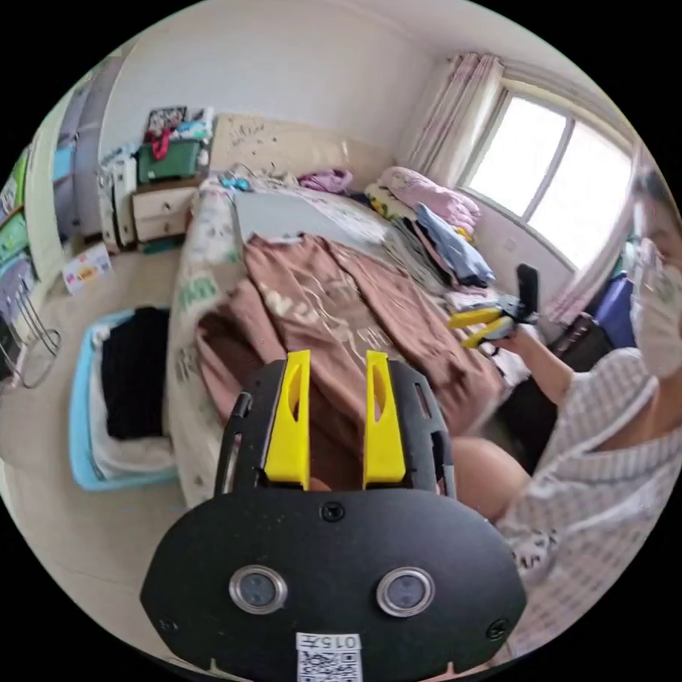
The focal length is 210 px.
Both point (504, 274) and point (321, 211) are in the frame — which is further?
point (504, 274)

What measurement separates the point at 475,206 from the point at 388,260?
1.400 m

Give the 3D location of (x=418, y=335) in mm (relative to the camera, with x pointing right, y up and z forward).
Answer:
(199, 16, 518)

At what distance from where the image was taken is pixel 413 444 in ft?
0.221

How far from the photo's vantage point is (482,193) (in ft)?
5.556

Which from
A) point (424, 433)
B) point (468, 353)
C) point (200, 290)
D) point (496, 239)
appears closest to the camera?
point (424, 433)

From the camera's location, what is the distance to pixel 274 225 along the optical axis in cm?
78.7

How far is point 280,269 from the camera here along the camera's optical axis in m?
0.534

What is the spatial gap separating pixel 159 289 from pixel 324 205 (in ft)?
4.276

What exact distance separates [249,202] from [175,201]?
2.652 ft

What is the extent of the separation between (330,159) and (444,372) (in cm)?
258.4

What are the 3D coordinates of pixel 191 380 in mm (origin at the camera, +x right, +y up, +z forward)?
(-233, -60, 272)

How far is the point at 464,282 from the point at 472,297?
0.076 meters

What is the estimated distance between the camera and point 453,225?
4.447ft

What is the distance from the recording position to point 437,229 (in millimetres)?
844

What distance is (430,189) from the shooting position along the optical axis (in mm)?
1347

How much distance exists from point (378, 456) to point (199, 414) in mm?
284

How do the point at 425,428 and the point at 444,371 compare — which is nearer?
the point at 425,428

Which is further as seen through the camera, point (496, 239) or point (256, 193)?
point (496, 239)

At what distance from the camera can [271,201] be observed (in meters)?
1.096

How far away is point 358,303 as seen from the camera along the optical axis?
0.536 m

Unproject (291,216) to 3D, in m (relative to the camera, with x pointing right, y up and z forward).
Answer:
(-0.251, 0.638, 0.942)

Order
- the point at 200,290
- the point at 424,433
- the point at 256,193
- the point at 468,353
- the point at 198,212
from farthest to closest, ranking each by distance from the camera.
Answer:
the point at 256,193 > the point at 198,212 > the point at 468,353 > the point at 200,290 > the point at 424,433
